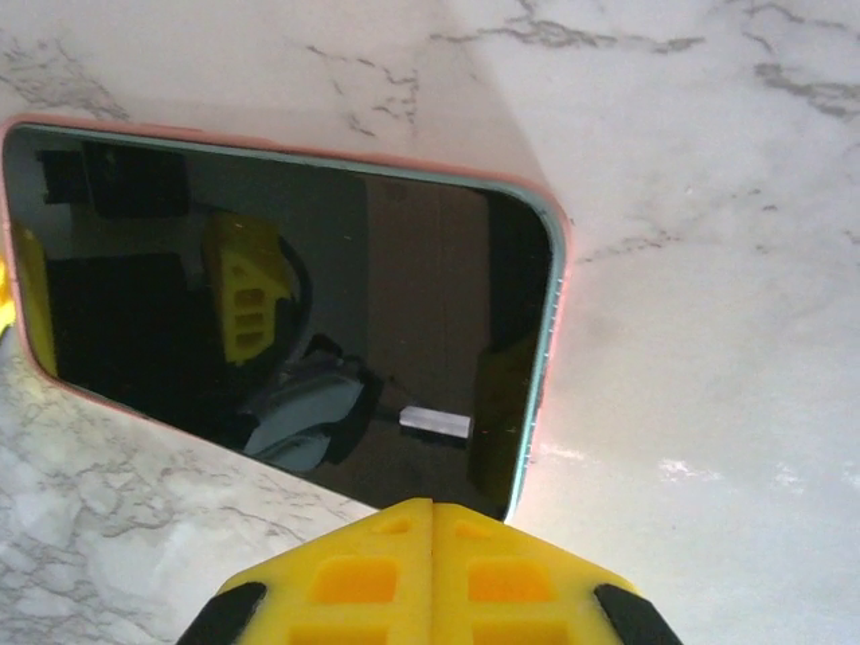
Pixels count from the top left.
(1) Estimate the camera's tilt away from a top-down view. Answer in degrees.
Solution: 26 deg
